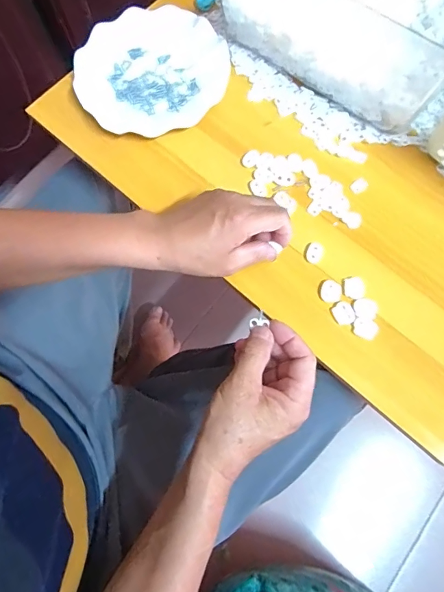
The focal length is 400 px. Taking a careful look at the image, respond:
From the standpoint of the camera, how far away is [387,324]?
401 millimetres

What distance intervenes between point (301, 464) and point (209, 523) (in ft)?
0.53

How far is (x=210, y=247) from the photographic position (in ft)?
1.17

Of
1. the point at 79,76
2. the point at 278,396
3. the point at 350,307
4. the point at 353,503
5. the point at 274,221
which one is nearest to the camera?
the point at 278,396

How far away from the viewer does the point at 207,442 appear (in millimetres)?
319

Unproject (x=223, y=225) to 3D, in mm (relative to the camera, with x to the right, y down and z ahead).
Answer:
(1, -64, 350)

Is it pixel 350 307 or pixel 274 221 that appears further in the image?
pixel 350 307

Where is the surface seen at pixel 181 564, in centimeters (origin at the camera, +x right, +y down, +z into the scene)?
(-3.1, 19.7, 30.4)

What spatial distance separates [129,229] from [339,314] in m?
0.22

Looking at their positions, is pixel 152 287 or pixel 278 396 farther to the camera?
pixel 152 287

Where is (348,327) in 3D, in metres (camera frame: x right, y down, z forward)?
(0.126, 0.030, 0.405)

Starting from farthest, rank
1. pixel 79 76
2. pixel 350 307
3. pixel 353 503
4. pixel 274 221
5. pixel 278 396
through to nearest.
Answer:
pixel 353 503, pixel 79 76, pixel 350 307, pixel 274 221, pixel 278 396

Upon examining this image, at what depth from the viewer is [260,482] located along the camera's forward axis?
0.43 m

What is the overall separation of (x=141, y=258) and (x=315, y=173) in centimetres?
22.3

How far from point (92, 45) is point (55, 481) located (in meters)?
0.48

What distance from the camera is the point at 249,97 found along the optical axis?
0.47 m

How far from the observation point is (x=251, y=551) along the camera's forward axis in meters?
0.84

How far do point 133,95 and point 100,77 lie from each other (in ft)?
0.15

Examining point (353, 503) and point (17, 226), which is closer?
point (17, 226)

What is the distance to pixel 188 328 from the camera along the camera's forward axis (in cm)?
95.1

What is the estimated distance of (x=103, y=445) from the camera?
45.1cm

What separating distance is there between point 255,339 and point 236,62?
1.178ft

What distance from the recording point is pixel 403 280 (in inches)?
16.55
